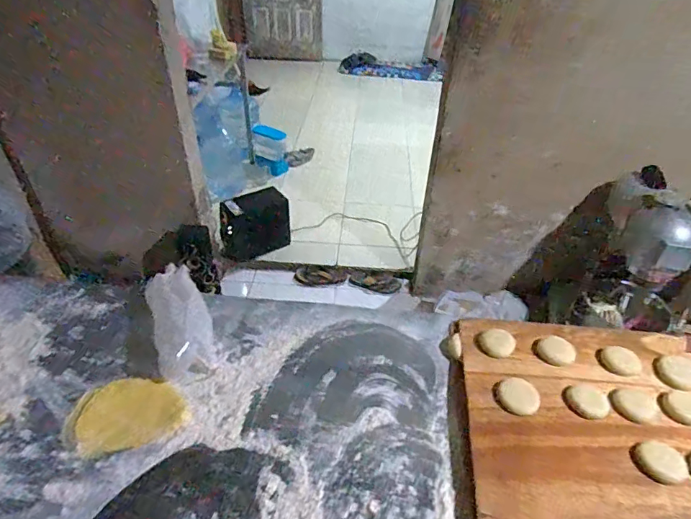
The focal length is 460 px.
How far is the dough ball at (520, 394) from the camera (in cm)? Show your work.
Edges: (496, 396), (540, 396)
True size: about 6.1 cm
Apparent size = 540 - 496 = 44 px
Depth = focal length * true size / apparent size = 460 * 6.1 / 44 = 63.8 cm
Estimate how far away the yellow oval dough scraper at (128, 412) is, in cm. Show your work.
Edges: (64, 432), (188, 403)
True size: about 17.4 cm
Apparent size = sqrt((188 - 64)^2 + (432 - 403)^2) = 127 px
Depth = focal length * true size / apparent size = 460 * 17.4 / 127 = 63.0 cm
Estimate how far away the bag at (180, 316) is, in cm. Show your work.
Edges: (169, 265), (190, 376)
True size: about 17.9 cm
Apparent size = sqrt((190 - 169)^2 + (376 - 265)^2) = 113 px
Depth = focal length * true size / apparent size = 460 * 17.9 / 113 = 72.9 cm
